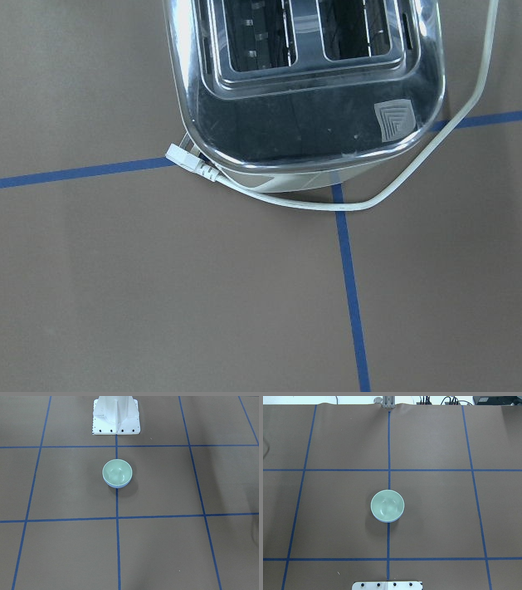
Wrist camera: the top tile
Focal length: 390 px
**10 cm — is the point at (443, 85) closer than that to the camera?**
no

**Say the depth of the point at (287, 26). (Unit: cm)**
I'd say 22.3 cm.

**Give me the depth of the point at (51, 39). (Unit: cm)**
Maybe 41.5 cm.

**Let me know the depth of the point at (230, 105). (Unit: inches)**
8.5 in or so.

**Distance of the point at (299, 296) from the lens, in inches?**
Looks like 15.4 in.

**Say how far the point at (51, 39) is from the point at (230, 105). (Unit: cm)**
Looks like 31.2 cm.

